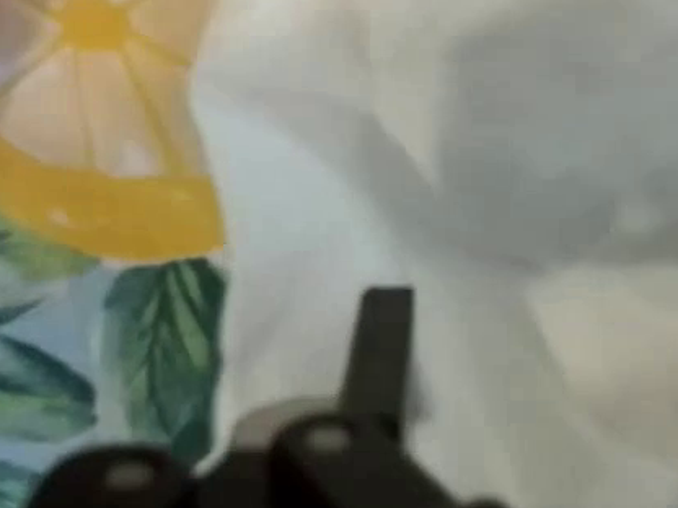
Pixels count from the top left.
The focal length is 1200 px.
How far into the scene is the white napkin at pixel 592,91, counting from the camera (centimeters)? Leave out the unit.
17.3
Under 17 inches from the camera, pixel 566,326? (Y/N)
Y
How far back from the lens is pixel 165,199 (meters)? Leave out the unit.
0.206
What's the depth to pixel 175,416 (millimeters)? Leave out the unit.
220
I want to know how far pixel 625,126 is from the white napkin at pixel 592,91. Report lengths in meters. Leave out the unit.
0.007
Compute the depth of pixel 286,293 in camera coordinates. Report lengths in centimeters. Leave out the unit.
19.3
